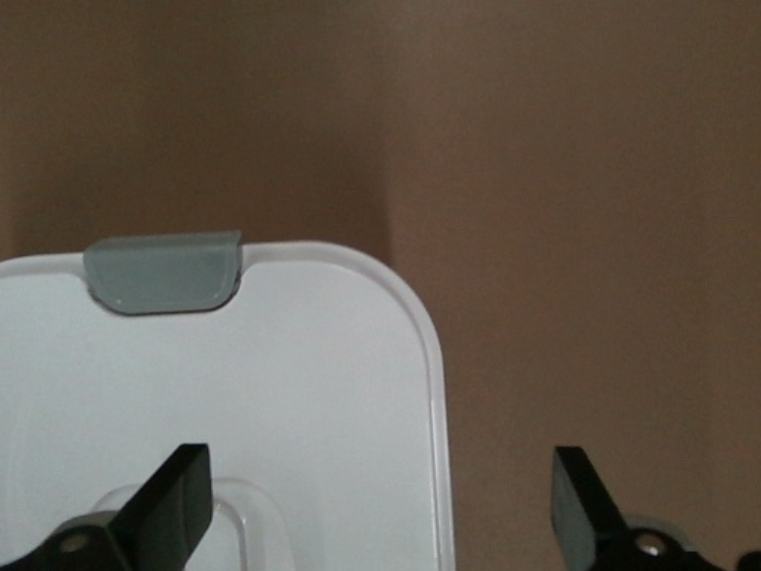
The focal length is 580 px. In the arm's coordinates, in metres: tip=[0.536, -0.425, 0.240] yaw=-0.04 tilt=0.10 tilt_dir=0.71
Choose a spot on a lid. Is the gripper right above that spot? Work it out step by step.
Lid: at (309, 382)
Spot straight below the gripper: (380, 395)
Error right in the picture: about -0.031 m
Error up in the picture: about 0.007 m
Picture right, in the arm's axes = (cos(yaw), sin(yaw)) = (cos(-0.04), sin(-0.04)) = (0.999, -0.040)
Picture up, in the arm's axes = (-sin(yaw), cos(yaw)) = (0.040, 0.999)
Move = error right * picture right + error up * picture up = -0.031 * (0.999, -0.040) + 0.007 * (0.040, 0.999) = (-0.031, 0.008) m
Goal = tip + move = (0.536, -0.425) + (-0.031, 0.008) = (0.505, -0.417) m
Distance to move = sqrt((-0.031)^2 + 0.008^2) = 0.032 m
Lined up (within 0.02 m)? 0.032 >= 0.02, so no
